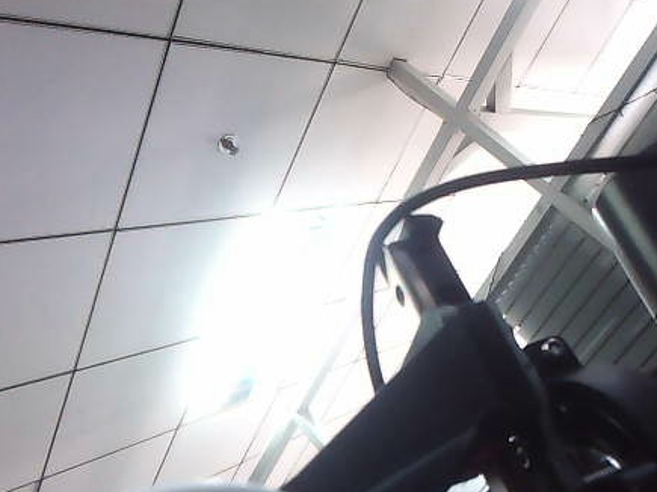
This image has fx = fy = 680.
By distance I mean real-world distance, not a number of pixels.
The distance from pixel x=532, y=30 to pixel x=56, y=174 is 1.6 m.
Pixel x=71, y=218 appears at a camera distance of 1.8 m.
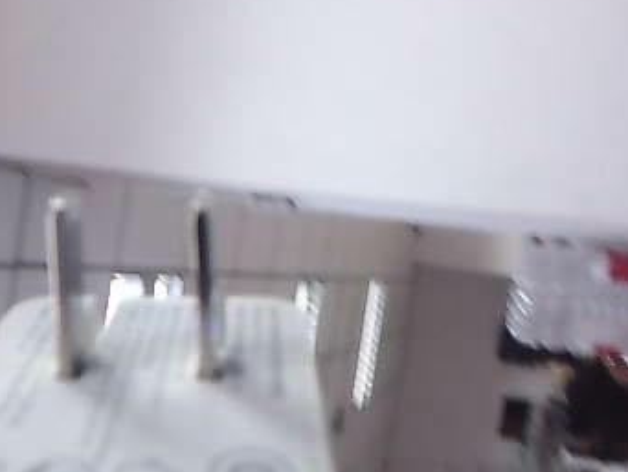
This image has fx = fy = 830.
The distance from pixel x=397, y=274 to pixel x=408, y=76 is 4.1 m.
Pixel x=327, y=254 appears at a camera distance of 5.1 m.
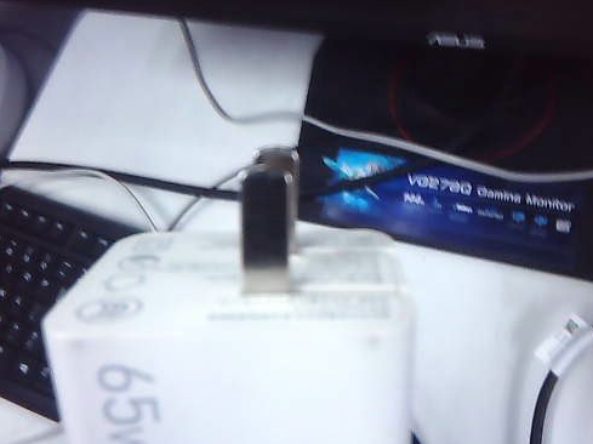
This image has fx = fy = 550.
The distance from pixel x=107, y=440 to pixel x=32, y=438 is 0.4 m.
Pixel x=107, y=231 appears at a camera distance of 0.5 m.
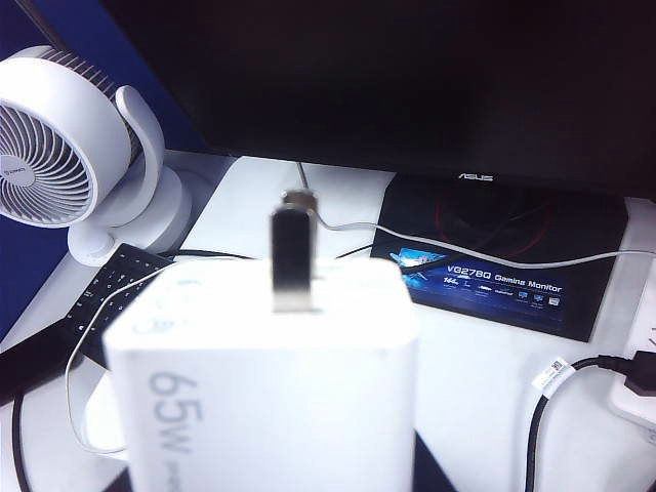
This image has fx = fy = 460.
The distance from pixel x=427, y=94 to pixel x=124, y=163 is 0.5 m.
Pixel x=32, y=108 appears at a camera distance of 0.5 m.
